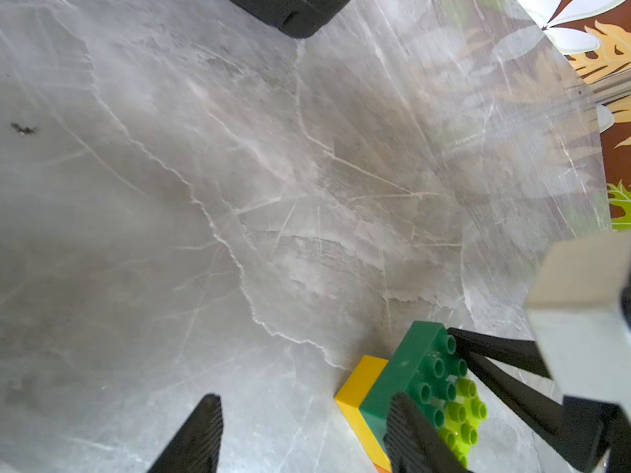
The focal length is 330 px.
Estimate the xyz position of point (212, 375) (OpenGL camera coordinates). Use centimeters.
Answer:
(-4.7, -5.8, -14.8)

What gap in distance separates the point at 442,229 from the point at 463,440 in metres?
0.141

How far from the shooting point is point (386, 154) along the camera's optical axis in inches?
9.43

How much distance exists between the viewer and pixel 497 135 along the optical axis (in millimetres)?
354

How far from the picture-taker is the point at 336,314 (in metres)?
0.195

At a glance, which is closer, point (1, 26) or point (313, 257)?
point (1, 26)

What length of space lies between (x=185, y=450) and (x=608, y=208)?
73.8 centimetres

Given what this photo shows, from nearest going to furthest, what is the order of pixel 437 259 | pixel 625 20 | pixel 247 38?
pixel 247 38
pixel 437 259
pixel 625 20

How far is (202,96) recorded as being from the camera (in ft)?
0.523

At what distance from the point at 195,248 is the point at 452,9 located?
0.341m

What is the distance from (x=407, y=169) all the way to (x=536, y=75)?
13.44 inches

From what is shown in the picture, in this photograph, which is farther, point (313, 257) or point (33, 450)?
point (313, 257)

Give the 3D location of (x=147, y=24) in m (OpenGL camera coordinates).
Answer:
(-0.078, 0.092, -0.147)

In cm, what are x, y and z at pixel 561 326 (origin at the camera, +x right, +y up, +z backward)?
(5.5, -1.9, -7.6)

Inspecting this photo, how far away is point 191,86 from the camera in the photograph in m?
0.156

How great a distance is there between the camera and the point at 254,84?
17.8cm

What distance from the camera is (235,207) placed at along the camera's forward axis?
0.163 metres

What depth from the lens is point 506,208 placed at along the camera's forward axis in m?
0.347

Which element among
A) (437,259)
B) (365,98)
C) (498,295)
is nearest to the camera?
(365,98)

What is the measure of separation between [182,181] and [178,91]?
4.1 centimetres

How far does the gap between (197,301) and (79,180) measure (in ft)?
0.215

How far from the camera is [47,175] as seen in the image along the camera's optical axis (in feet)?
0.390
